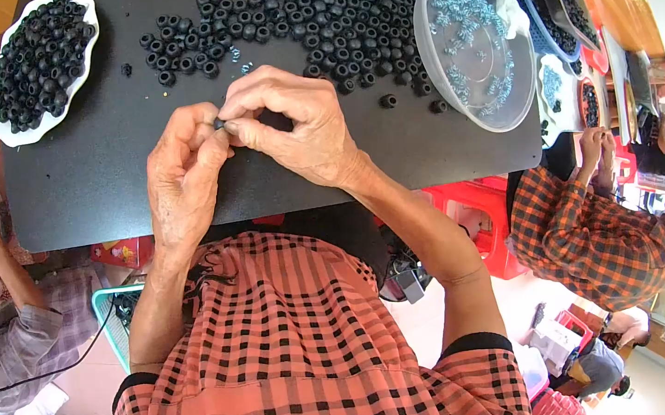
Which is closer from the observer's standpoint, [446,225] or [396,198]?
[396,198]

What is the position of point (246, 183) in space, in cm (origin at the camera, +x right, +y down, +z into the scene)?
(-8.2, -2.3, 26.5)

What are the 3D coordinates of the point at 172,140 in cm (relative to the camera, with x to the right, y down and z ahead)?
(-11.6, -4.8, 18.0)

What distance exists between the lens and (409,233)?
294mm

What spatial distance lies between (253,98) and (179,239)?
120 mm

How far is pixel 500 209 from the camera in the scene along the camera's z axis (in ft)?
2.85

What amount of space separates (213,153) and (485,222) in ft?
4.93

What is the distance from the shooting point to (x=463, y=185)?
1.01 metres

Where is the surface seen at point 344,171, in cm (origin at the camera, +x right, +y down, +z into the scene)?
(1.0, -2.9, 23.2)

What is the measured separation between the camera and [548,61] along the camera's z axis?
490 mm

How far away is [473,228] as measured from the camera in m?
1.40

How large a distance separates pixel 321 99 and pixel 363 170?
76 mm

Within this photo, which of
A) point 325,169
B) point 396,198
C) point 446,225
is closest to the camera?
point 325,169

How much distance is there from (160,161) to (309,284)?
21.6 centimetres

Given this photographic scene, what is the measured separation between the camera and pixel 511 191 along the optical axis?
74.3 centimetres

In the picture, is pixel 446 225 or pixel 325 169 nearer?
pixel 325 169

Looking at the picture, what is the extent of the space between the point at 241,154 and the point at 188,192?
8.2cm

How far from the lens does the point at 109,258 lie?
762 millimetres

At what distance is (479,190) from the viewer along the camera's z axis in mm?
952

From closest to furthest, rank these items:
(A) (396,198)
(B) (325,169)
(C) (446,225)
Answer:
(B) (325,169), (A) (396,198), (C) (446,225)

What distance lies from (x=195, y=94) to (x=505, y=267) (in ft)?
3.23

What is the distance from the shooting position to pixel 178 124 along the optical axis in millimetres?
183
